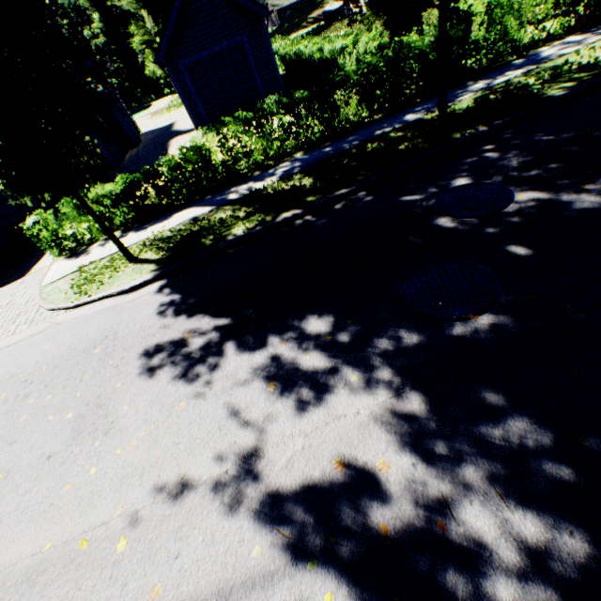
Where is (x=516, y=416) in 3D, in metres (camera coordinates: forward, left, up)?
(2.62, -1.89, -1.01)

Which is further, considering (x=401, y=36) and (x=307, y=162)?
(x=307, y=162)

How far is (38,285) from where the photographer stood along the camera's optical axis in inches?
310

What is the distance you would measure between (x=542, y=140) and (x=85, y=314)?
9.55 m

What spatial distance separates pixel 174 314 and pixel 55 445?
7.78 feet

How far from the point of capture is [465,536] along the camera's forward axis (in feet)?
7.21

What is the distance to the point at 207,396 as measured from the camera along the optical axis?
3809mm

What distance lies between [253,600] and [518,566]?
1921 millimetres

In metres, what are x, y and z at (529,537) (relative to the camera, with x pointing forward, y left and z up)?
(2.09, -1.59, -1.65)

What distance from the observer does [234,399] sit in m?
3.65

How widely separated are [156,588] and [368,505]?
6.36 ft

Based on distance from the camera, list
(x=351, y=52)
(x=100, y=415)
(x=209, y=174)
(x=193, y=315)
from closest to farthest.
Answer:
1. (x=100, y=415)
2. (x=193, y=315)
3. (x=209, y=174)
4. (x=351, y=52)

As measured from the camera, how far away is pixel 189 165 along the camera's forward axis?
8.41m

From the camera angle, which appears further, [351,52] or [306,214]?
[351,52]

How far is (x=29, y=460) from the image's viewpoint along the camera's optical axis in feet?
13.0

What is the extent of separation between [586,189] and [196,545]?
21.4ft

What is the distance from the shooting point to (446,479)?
2.47m

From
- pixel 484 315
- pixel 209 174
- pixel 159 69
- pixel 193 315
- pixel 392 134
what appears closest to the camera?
pixel 484 315

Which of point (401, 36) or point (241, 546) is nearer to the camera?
point (241, 546)

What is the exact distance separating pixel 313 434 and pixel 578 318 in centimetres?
295

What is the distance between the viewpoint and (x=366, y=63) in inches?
313

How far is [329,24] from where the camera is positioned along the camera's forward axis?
31.8 meters

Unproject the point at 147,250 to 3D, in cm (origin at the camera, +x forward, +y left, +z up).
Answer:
(730, 371, 122)
